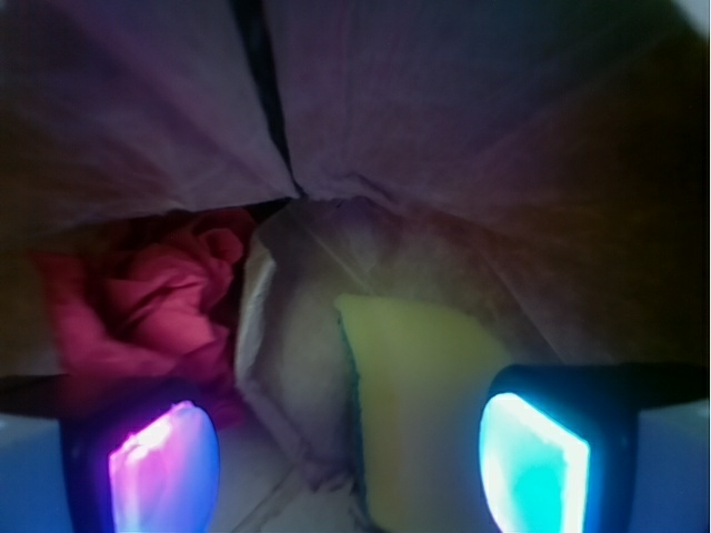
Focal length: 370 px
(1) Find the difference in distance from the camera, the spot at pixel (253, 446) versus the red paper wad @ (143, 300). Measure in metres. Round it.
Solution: About 0.03m further away.
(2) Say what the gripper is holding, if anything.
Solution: Nothing that can be seen
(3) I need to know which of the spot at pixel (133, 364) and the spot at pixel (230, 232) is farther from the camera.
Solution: The spot at pixel (230, 232) is further away.
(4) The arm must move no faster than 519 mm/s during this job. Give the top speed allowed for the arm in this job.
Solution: The arm's top allowed speed is 519 mm/s.
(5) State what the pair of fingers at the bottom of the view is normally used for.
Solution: Grasping and picking up objects
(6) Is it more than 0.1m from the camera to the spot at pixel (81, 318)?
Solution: no
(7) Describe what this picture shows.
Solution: A dim close-up shows a crumpled red piece of cloth or paper and a flat yellow piece with a dark bluish edge among pale, creased material, with two brightly lit gripper fingers at the bottom.
